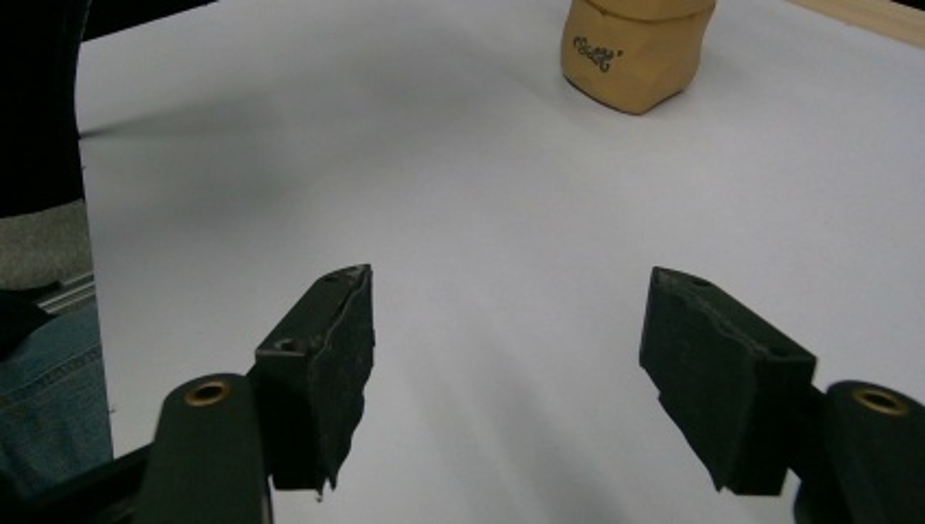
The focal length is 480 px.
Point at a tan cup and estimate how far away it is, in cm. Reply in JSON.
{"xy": [638, 51], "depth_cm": 26.1}
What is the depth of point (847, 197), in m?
0.233
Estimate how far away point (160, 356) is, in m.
0.217
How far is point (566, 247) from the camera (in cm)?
23.5
